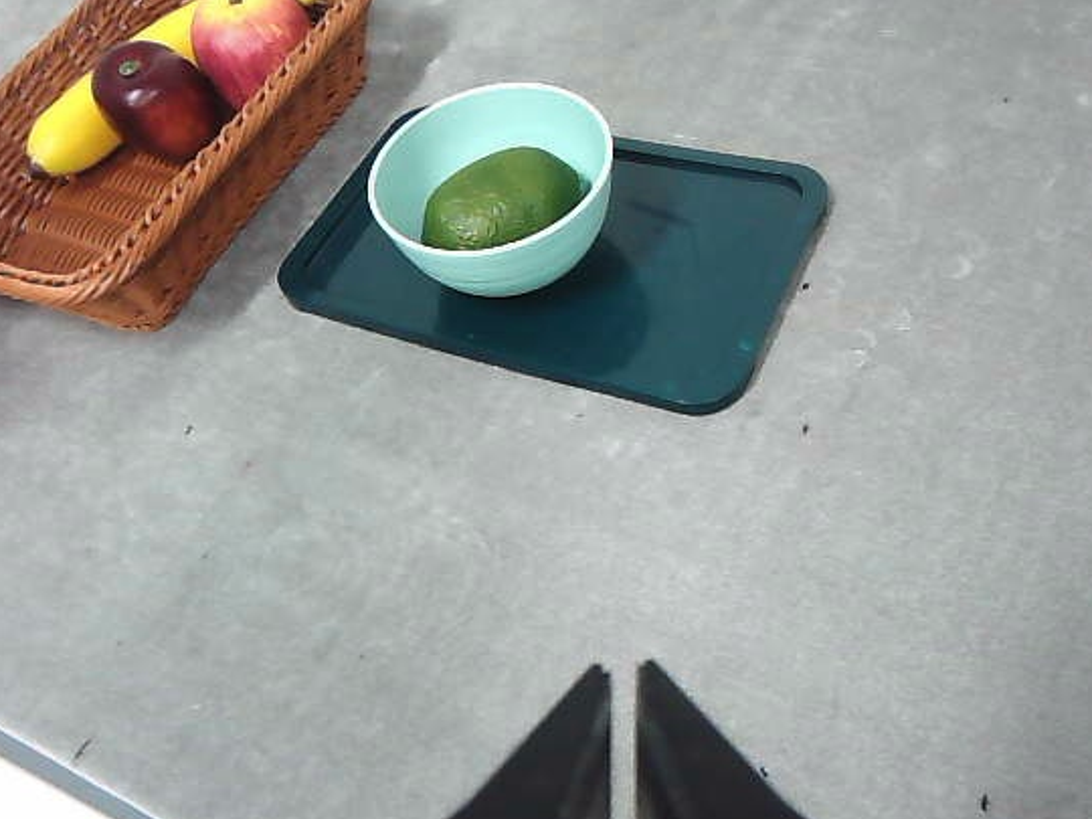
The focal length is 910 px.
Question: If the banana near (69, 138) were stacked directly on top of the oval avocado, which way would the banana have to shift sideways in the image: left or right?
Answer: right

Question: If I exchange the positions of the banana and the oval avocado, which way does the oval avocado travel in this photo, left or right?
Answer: left

